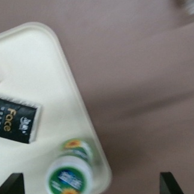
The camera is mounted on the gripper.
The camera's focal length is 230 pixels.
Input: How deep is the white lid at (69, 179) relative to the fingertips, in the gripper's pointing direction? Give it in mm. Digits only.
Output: 87
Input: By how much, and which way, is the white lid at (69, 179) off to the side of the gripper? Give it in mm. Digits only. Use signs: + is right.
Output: -33
